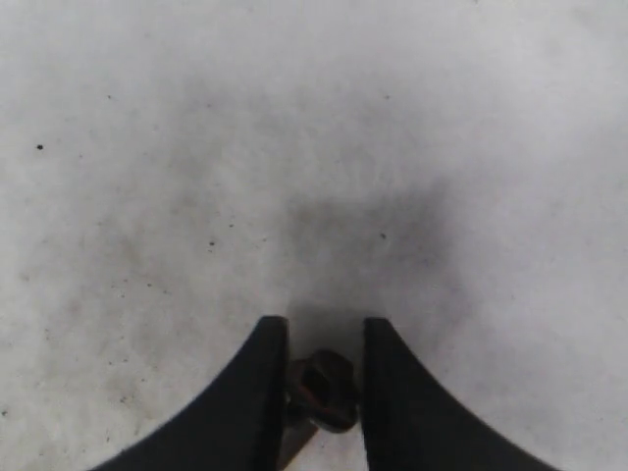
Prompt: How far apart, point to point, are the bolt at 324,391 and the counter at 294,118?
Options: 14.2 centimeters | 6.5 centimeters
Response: 6.5 centimeters

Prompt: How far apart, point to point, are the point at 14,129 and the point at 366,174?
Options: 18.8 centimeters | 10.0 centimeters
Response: 10.0 centimeters

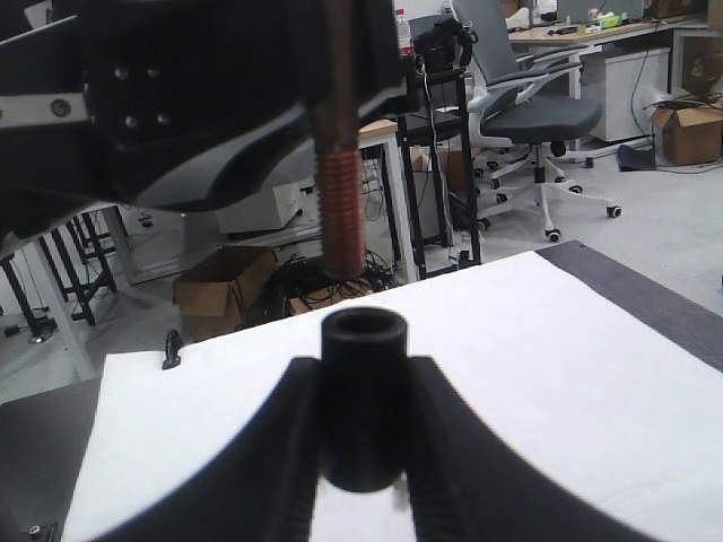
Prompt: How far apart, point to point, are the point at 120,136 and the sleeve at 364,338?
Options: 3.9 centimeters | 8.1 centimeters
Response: 8.1 centimeters

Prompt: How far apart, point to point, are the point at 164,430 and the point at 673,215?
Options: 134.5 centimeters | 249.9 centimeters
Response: 249.9 centimeters

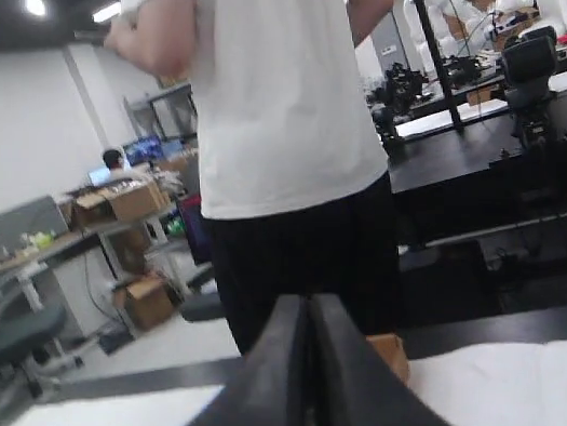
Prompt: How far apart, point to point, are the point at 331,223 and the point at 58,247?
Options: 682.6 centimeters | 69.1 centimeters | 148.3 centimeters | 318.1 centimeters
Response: 318.1 centimeters

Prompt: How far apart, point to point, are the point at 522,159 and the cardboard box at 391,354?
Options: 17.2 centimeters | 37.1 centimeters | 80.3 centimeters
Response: 80.3 centimeters

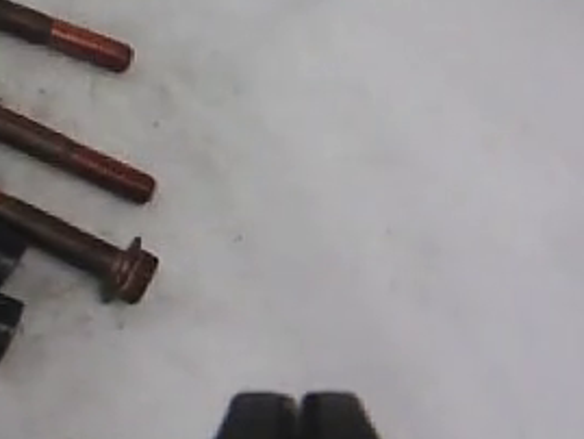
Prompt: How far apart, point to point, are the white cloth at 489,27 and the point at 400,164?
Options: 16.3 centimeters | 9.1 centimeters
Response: 9.1 centimeters

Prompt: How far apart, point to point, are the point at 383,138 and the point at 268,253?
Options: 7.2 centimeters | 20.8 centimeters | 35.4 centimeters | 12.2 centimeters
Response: 7.2 centimeters

